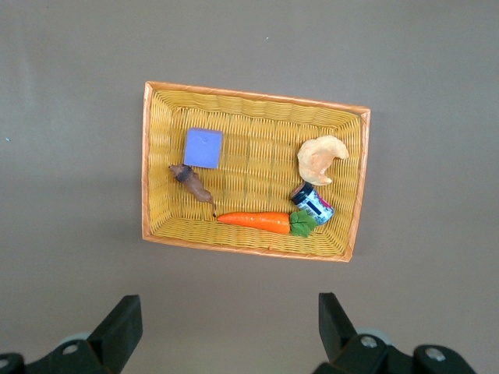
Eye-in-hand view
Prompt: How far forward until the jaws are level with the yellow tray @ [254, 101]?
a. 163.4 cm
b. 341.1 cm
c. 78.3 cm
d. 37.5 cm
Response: d

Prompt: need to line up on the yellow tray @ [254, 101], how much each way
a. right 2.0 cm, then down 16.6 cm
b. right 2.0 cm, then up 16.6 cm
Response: b

